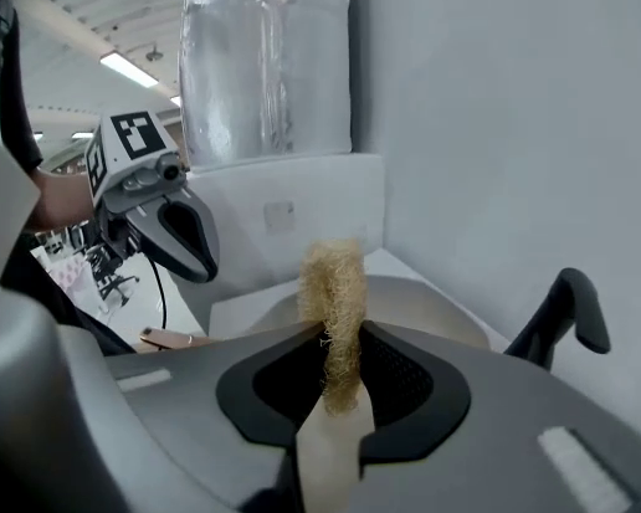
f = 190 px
viewer distance to the spot at pixel 348,215	0.408 m
the spot at pixel 292,286 observed depth	0.391 m
distance between the spot at pixel 358,373 and the spot at pixel 209,191	0.350 m
the spot at pixel 431,178 observed depth	0.283 m
measured depth of the spot at pixel 209,191	0.306 m
